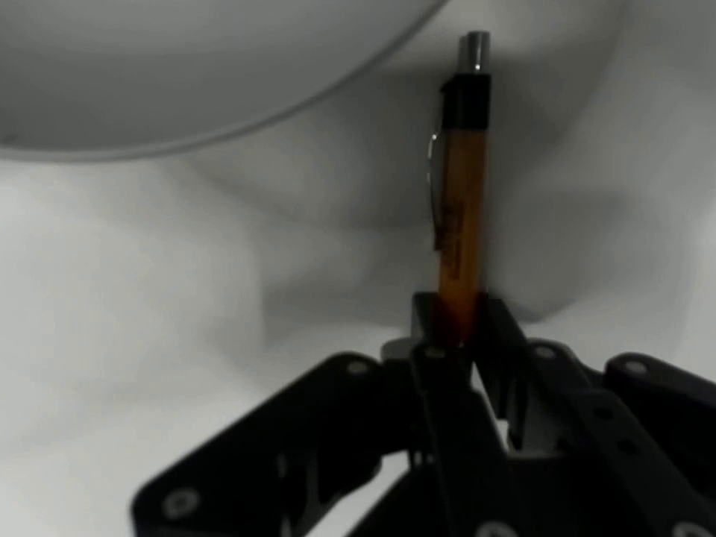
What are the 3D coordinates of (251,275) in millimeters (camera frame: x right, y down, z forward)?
(-33, 2, 171)

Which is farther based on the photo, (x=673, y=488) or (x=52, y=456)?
(x=52, y=456)

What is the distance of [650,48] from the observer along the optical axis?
15.3 centimetres

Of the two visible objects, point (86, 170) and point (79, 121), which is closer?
point (79, 121)

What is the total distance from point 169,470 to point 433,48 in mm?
124

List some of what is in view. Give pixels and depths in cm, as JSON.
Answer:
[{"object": "pen", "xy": [464, 186], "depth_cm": 15.0}]

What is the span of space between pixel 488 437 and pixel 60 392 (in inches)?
5.96

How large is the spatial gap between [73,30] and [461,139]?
0.10 m

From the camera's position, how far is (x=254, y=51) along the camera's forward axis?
0.423 feet

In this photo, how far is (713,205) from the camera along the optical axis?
16.5 centimetres

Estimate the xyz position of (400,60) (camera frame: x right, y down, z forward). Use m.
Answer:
(0.012, -0.058, 0.153)

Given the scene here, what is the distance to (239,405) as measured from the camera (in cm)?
18.4

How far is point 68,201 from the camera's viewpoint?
6.43 inches

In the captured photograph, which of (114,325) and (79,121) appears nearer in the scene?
(79,121)

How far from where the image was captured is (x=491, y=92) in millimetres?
155

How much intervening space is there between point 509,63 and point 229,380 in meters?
0.13

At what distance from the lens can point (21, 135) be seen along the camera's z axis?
0.10 metres

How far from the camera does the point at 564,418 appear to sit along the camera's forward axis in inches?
3.83
